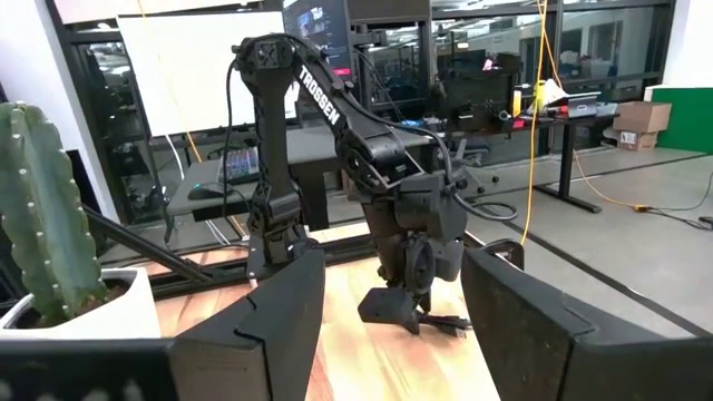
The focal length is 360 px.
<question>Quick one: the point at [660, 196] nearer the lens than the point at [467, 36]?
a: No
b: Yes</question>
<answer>b</answer>
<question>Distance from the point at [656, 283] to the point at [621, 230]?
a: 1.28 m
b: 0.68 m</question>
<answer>b</answer>
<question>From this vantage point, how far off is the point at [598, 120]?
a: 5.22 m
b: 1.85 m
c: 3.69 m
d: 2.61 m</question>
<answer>d</answer>
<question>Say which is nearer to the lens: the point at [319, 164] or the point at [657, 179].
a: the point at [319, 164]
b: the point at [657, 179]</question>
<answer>a</answer>
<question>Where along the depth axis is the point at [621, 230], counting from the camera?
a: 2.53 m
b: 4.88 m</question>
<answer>a</answer>
